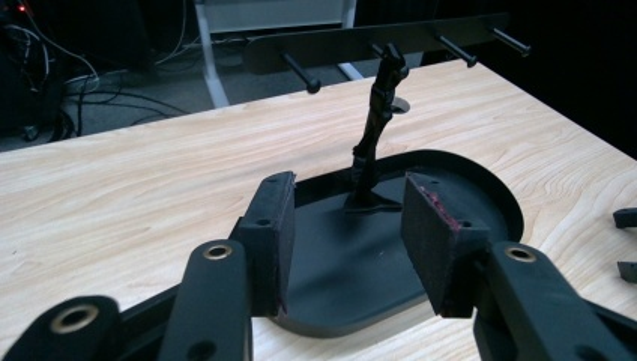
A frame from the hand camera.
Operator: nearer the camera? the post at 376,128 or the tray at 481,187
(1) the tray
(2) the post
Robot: 2
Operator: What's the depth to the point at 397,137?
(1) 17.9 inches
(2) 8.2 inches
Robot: 1
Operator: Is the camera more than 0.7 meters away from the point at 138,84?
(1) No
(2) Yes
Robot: 2
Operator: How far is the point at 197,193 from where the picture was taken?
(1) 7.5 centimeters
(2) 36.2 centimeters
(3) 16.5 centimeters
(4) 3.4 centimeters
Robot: 2
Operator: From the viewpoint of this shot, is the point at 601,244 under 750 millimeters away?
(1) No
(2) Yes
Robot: 2
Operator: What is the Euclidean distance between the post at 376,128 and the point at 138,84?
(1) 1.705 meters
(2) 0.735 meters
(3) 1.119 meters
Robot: 1
